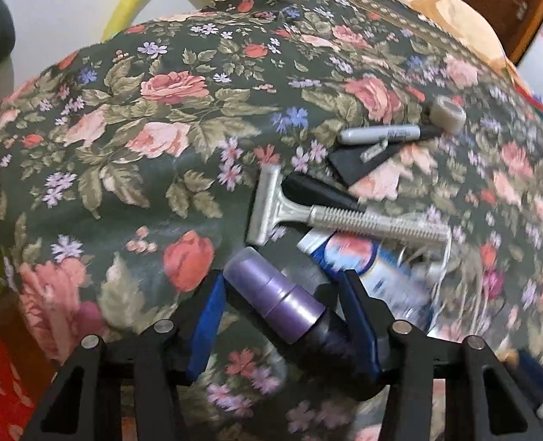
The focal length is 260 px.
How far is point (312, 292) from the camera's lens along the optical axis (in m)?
0.13

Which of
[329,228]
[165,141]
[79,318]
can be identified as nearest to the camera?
[79,318]

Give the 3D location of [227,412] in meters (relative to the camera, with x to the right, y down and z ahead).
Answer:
(-0.022, 0.093, 0.101)

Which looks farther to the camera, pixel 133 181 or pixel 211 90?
pixel 211 90

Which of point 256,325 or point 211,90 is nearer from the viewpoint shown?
point 256,325

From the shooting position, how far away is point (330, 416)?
96mm

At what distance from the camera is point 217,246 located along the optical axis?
12.9 centimetres

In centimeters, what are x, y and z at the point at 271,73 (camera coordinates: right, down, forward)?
(-0.1, -12.2, 19.4)

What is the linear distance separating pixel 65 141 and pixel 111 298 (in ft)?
0.36

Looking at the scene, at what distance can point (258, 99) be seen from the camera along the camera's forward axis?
0.525 ft

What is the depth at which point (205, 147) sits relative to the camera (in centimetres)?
12.1

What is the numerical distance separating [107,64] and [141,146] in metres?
0.13

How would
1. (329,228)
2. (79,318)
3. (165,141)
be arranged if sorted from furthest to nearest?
(329,228) → (165,141) → (79,318)

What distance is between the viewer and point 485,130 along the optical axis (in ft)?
0.72

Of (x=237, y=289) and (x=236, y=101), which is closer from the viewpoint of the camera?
(x=237, y=289)

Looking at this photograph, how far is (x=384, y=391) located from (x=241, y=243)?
108 mm

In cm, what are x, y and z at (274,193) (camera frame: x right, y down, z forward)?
(0.1, -1.4, 13.5)

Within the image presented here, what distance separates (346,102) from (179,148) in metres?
0.12

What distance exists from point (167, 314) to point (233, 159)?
0.267ft

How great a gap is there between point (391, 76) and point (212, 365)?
0.978ft

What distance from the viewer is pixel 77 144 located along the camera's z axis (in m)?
0.12

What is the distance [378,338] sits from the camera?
0.221ft

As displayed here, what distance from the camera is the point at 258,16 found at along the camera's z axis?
258 millimetres
